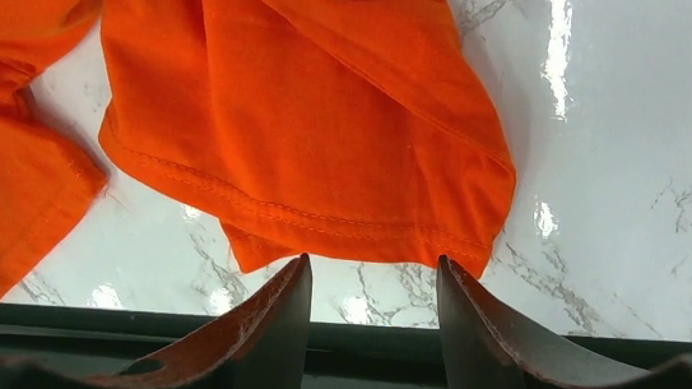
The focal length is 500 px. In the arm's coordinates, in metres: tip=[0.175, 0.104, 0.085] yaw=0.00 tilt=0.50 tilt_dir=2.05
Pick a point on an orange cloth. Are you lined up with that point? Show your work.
Orange cloth: at (297, 97)
Going straight down, the gripper lands at: (412, 185)
Error right in the image ≈ -0.043 m
Error up in the image ≈ 0.037 m
Image right, in the arm's axes = (cos(yaw), sin(yaw)) = (cos(0.00), sin(0.00)) = (1.000, 0.000)
Image up, in the arm's axes = (-sin(yaw), cos(yaw)) = (0.000, 1.000)
Move = error right × image right + error up × image up = -0.043 × (1.000, 0.000) + 0.037 × (0.000, 1.000) = (-0.043, 0.037) m
Target = tip + move = (0.175, 0.104) + (-0.043, 0.037) = (0.132, 0.141) m
Distance to move = √((-0.043)² + 0.037²) = 0.057 m
Lined up (within 0.02 m)? 0.057 ≥ 0.02, so no
